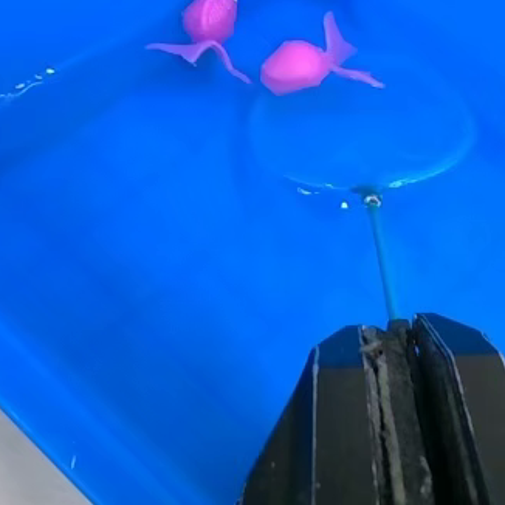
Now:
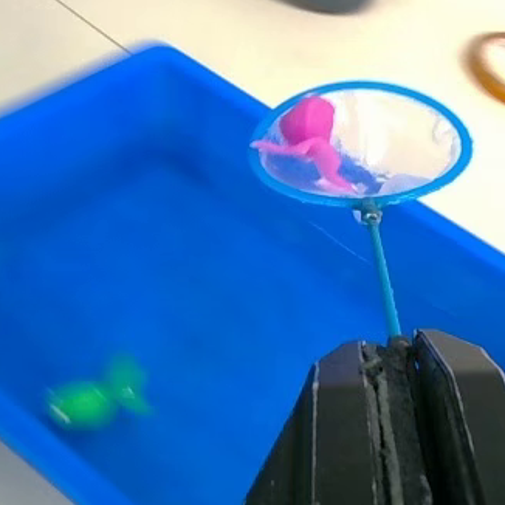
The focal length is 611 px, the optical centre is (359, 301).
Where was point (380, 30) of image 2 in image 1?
out of view
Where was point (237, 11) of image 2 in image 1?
out of view
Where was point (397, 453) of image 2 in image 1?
on the gripper
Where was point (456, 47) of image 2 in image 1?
out of view
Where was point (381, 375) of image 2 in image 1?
on the gripper
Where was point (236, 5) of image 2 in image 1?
out of view
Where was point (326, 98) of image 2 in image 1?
out of view
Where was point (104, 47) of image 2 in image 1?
out of view
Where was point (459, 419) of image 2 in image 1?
on the gripper
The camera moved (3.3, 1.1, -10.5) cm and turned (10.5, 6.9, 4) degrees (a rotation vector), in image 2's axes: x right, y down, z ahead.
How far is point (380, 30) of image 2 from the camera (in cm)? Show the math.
Same point in image 1: out of view, so can't triangulate
Depth ≈ 50.6 cm
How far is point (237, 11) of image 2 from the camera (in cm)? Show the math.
Same point in image 1: out of view, so can't triangulate
Depth ≈ 48.0 cm
